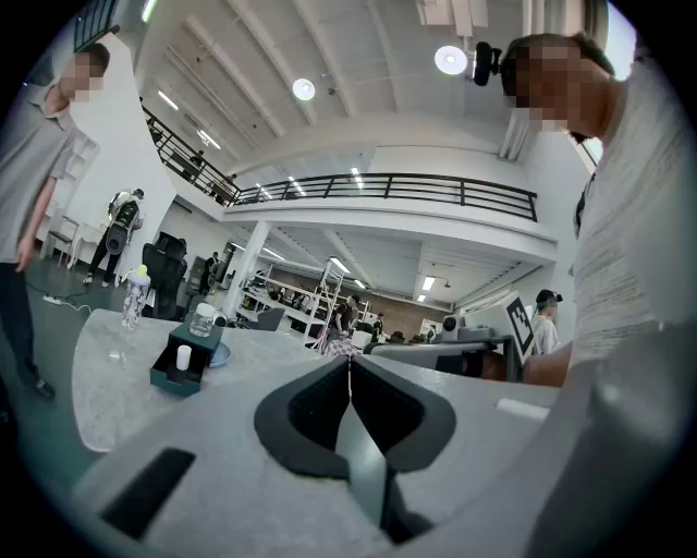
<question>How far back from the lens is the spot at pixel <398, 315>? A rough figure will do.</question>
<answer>Roughly 5.7 m from the viewpoint.</answer>
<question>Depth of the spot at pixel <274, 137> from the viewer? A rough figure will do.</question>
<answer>Close to 4.5 m.</answer>
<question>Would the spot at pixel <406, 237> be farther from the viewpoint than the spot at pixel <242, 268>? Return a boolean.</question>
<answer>False</answer>
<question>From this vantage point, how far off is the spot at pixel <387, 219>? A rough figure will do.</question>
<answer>The camera is 2.4 m from the spot at pixel <387, 219>.</answer>
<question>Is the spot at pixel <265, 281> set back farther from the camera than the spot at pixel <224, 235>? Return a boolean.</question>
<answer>False</answer>
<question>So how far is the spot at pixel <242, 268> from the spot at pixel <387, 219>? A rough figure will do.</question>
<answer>About 3.1 m apart.</answer>
